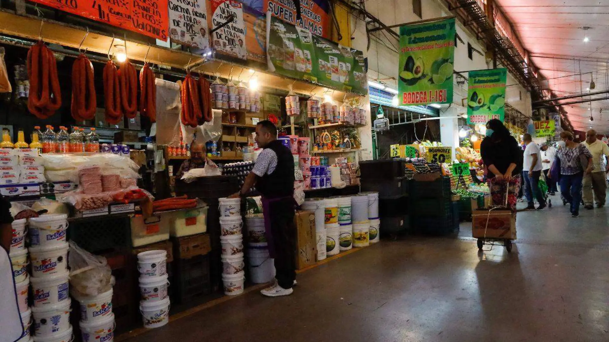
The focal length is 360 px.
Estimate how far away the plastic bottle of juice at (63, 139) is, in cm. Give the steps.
Endpoints: (62, 125), (63, 153)
True size ≈ 33.9 cm
Size in the image = √((63 − 62)² + (153 − 125)²) = 28 px
Depth = focal length × true size / size in the image = 360 × 33.9 / 28 = 435.9 cm
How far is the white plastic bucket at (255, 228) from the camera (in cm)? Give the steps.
Endpoints: (255, 214), (258, 243)
True size ≈ 36.1 cm
Size in the image = √((258 − 255)² + (243 − 214)²) = 29 px
Depth = focal length × true size / size in the image = 360 × 36.1 / 29 = 448.1 cm
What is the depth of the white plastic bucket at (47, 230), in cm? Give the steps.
Endpoints: (28, 230), (66, 230)
True size ≈ 28.7 cm
Size in the image = 66 − 28 = 38 px
Depth = focal length × true size / size in the image = 360 × 28.7 / 38 = 271.9 cm
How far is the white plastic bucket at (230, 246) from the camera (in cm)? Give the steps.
Endpoints: (221, 245), (243, 245)
True size ≈ 25.3 cm
Size in the image = 243 − 221 = 22 px
Depth = focal length × true size / size in the image = 360 × 25.3 / 22 = 414.0 cm
